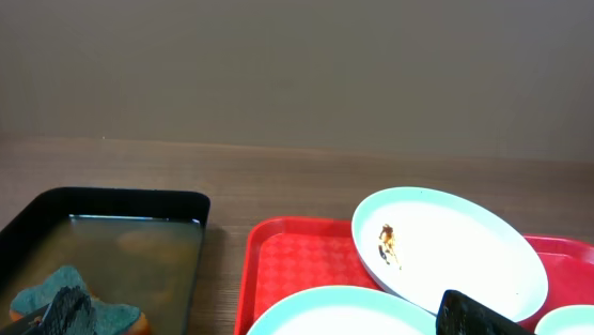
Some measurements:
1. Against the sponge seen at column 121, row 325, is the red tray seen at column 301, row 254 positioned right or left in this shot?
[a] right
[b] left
[a]
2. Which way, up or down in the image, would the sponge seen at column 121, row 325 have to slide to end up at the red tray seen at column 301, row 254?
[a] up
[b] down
[a]
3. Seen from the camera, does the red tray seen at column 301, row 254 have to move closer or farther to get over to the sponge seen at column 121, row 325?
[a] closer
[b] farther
[a]
